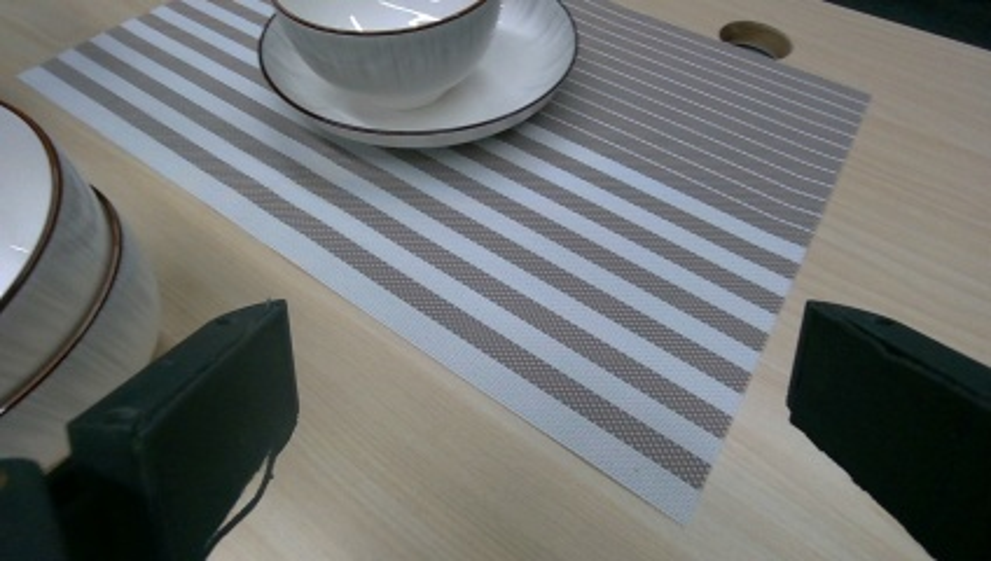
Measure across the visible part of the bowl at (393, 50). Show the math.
True span ≈ 8.9 cm
Edge pixels: (300, 54), (482, 54)
Span in pixels = 482 − 300 = 182 px
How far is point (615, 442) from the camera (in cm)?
19.5
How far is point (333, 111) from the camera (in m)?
0.29
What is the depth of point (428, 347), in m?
0.22
